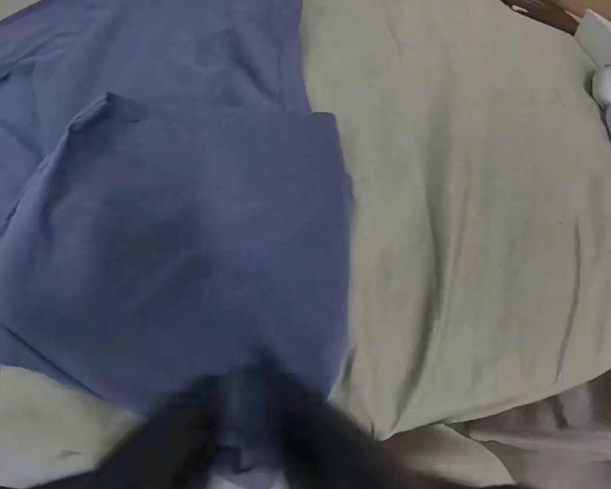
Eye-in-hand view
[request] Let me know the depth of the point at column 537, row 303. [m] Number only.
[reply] 0.177
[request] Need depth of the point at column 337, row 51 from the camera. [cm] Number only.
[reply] 25.5
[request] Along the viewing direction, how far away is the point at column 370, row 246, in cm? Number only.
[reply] 17.9
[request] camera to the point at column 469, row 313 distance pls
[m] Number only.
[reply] 0.170
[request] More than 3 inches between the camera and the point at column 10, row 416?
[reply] Yes.
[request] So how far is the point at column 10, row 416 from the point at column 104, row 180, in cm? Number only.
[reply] 14.4
